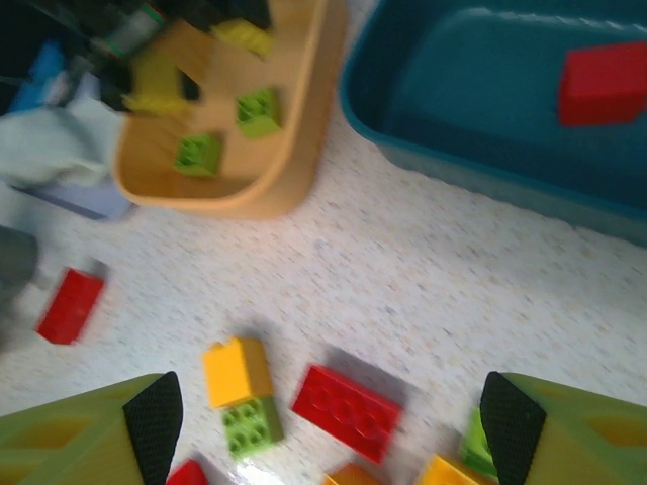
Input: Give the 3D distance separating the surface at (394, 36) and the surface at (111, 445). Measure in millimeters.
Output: roughly 291 millimeters
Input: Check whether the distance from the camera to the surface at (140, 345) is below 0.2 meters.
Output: no
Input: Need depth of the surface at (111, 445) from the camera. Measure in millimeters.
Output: roughly 65 millimeters
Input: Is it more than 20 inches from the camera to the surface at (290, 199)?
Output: no
